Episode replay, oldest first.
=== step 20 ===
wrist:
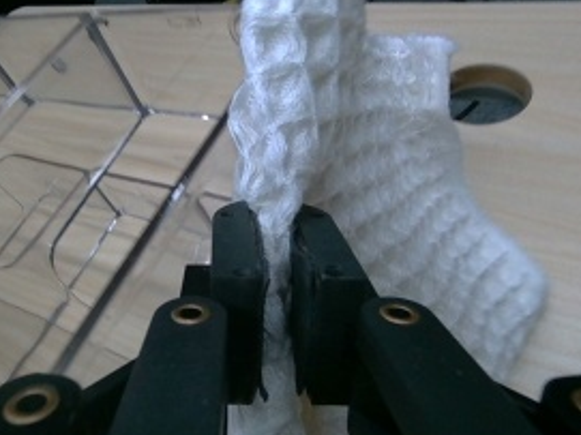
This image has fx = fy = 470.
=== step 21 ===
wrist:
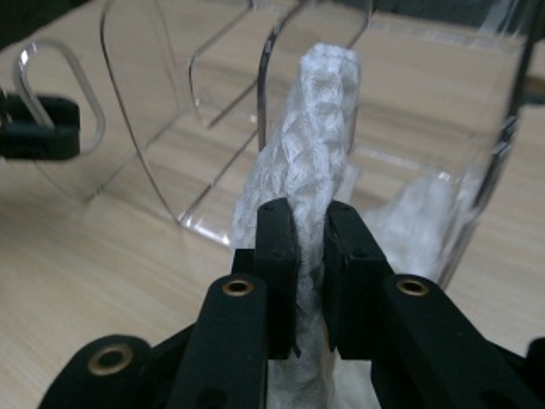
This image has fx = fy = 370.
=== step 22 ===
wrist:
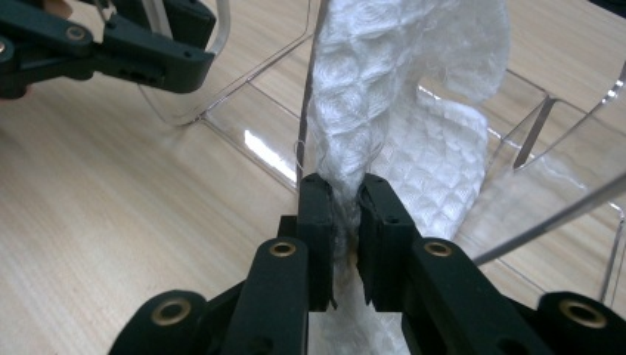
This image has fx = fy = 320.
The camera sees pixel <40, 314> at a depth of 14.0 cm.
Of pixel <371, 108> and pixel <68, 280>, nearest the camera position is pixel <371, 108>.
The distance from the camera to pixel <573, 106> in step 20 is 26.2 cm.
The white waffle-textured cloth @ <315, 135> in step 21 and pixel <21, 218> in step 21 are 26.5 cm apart.
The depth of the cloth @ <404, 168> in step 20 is 17.1 cm.
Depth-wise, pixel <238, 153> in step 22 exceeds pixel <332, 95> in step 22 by 9.2 cm.
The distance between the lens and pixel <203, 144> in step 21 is 30.9 cm.
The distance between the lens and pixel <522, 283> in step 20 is 19.6 cm.
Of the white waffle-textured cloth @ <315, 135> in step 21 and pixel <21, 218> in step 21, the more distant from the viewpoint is pixel <21, 218> in step 21.
